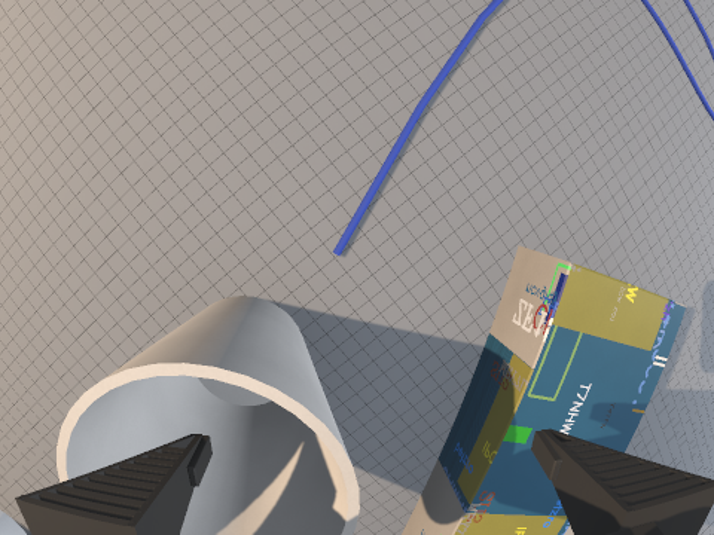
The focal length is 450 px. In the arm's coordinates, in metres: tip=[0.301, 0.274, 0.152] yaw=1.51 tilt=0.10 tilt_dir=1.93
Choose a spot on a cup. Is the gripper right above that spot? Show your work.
Cup: pixel (244, 427)
Going straight down, the gripper lands at: (347, 347)
Gap right in the image ~ -0.048 m
Gap up in the image ~ -0.030 m
Image right, in the arm's axes = (cos(yaw), sin(yaw)) = (cos(1.51), sin(1.51)) = (0.061, 0.998)
Image up, in the arm's axes = (-sin(yaw), cos(yaw)) = (-0.998, 0.061)
Move = gap right * image right + gap up * image up = -0.048 * (0.061, 0.998) + (-0.030) * (-0.998, 0.061) = (0.027, -0.050) m
Target = tip + move = (0.301, 0.274) + (0.027, -0.050) = (0.328, 0.224) m
Distance to move = sqrt(0.027**2 + (-0.050)**2) = 0.057 m
Lined up (within 0.02 m)? 0.057 >= 0.02, so no
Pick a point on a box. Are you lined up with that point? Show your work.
Box: pixel (539, 378)
Going straight down, the gripper lands at: (347, 347)
Gap right in the image ~ 0.074 m
Gap up in the image ~ 0.000 m
Image right, in the arm's axes = (cos(yaw), sin(yaw)) = (cos(1.51), sin(1.51)) = (0.061, 0.998)
Image up, in the arm's axes = (-sin(yaw), cos(yaw)) = (-0.998, 0.061)
Move = gap right * image right + gap up * image up = 0.074 * (0.061, 0.998) + 0.000 * (-0.998, 0.061) = (0.005, 0.074) m
Target = tip + move = (0.301, 0.274) + (0.005, 0.074) = (0.306, 0.348) m
Distance to move = sqrt(0.005**2 + 0.074**2) = 0.074 m
Lined up (within 0.02 m)? 0.074 >= 0.02, so no
